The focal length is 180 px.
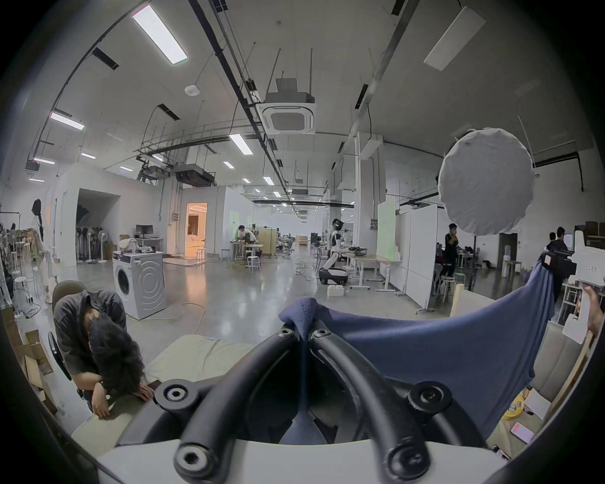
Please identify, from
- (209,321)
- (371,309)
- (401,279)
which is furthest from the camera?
(401,279)

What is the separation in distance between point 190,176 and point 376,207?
21.946 ft

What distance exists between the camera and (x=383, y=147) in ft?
18.92

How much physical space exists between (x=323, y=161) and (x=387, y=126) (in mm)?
3141

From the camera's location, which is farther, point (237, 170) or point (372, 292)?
point (237, 170)

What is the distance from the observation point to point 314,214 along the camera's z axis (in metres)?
7.13

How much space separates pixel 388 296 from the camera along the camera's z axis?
3.35 metres

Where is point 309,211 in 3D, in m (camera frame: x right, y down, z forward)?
(0.276, -1.268, 7.137)

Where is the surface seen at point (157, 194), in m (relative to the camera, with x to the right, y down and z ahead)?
(-5.809, -1.930, 5.480)

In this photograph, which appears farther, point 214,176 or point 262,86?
point 214,176

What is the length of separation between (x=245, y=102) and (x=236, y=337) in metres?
3.74

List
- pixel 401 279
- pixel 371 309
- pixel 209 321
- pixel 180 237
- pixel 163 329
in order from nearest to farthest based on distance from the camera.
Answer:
pixel 163 329 < pixel 209 321 < pixel 371 309 < pixel 401 279 < pixel 180 237

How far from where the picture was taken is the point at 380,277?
4.78 metres

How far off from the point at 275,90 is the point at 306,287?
526.0 cm

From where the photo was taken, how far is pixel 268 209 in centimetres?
711.5

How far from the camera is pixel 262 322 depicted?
89.12 inches

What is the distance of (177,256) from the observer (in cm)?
589.4

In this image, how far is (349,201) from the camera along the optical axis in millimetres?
7143

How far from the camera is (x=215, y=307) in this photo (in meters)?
2.52

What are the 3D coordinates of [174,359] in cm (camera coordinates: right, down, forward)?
(-69.9, 63.6, 67.5)

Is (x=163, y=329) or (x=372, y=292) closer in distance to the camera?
(x=163, y=329)

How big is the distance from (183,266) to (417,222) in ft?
20.88

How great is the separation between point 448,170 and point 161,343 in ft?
9.39
